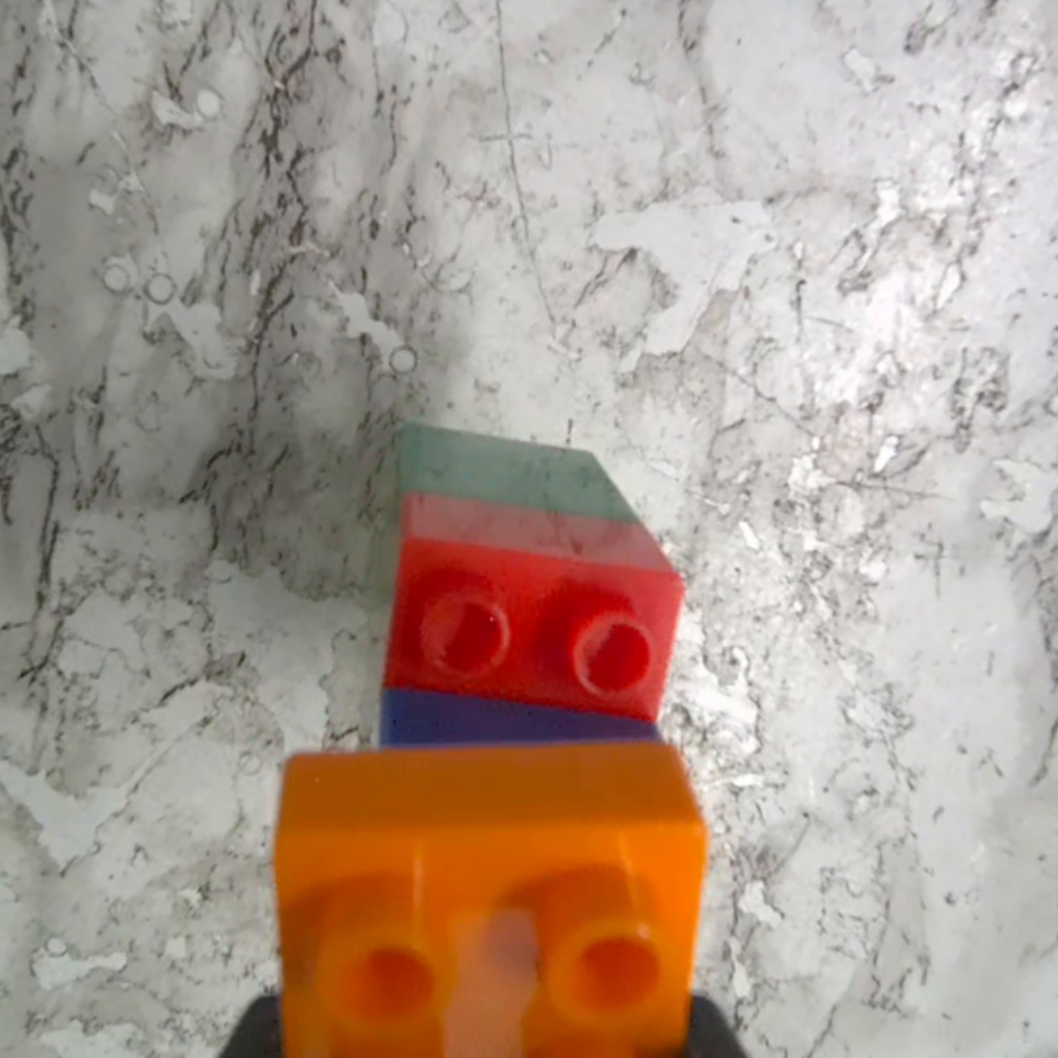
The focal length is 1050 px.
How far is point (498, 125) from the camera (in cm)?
18.8
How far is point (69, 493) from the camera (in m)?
0.20
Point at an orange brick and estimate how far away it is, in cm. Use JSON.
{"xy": [487, 878], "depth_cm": 8.0}
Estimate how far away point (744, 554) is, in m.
0.21
